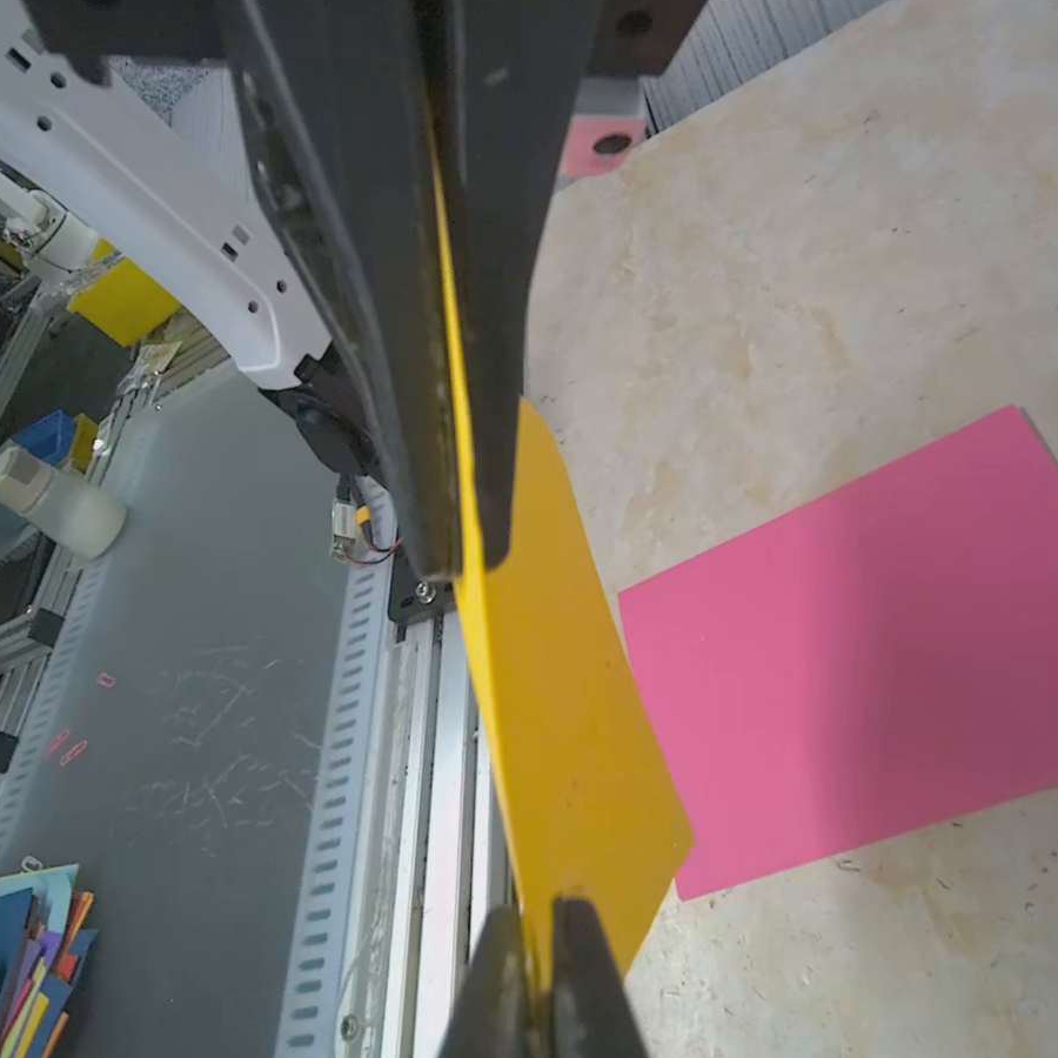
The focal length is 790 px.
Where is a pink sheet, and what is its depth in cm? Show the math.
Position in the image: (915, 656)
Opposite edges: (852, 483), (957, 815)
Span in pixels = √((957 − 852)² + (815 − 483)²) = 348 px
True span ≈ 14.0 cm
Depth = focal length × true span / span in pixels = 790 × 14.0 / 348 = 31.8 cm
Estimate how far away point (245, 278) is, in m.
0.389
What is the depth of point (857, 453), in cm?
38.9
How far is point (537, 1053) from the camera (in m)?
0.079
